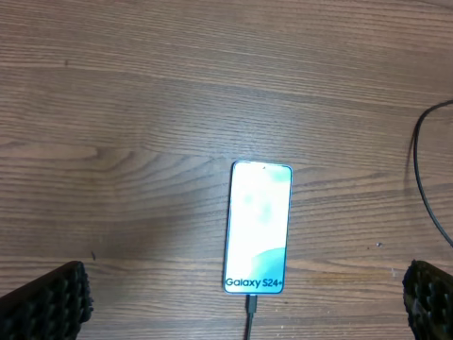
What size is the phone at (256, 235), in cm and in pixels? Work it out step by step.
True span ~ 15.8 cm
Opposite edges: (253, 294), (262, 163)
Apparent span = sqrt((262 - 253)**2 + (294 - 163)**2) = 131 px
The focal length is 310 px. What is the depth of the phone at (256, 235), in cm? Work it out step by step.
Distance from the camera = focal length * true span / apparent span = 310 * 15.8 / 131 = 37.4 cm
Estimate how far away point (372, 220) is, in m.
0.415
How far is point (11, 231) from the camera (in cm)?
32.4
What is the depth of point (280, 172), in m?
0.379
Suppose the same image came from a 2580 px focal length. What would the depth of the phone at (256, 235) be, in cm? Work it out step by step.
Distance from the camera = focal length * true span / apparent span = 2580 * 15.8 / 131 = 311.2 cm
